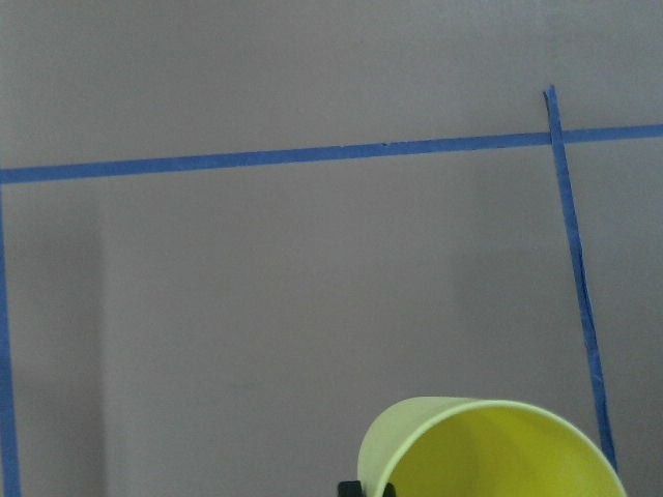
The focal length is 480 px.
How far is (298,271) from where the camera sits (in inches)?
13.10

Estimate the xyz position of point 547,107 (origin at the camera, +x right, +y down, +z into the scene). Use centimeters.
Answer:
(16.5, -11.0, 36.8)

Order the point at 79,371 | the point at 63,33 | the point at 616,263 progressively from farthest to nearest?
the point at 616,263, the point at 63,33, the point at 79,371

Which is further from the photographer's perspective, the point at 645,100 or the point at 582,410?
the point at 645,100

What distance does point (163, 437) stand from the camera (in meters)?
0.311

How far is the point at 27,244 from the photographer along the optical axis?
0.313 meters

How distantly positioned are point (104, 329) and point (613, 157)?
390 millimetres

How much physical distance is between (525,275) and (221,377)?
0.745 feet

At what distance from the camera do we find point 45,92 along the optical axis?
324 mm

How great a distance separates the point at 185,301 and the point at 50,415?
10.9 centimetres

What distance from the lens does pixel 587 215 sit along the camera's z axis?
36.3 cm

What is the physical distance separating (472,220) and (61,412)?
1.003 ft

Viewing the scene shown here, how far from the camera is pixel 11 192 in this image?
0.316m

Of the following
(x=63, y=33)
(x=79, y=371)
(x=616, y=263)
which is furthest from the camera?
(x=616, y=263)

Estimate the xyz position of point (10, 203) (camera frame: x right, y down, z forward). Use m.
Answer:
(-0.211, -0.031, 0.315)

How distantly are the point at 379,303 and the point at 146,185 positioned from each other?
179 mm

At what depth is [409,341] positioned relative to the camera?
0.337 meters

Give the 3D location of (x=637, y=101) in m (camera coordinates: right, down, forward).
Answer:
(0.241, -0.118, 0.378)

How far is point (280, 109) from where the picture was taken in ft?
1.124

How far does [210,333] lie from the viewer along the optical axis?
1.055 ft

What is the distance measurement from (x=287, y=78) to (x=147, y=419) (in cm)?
25.1
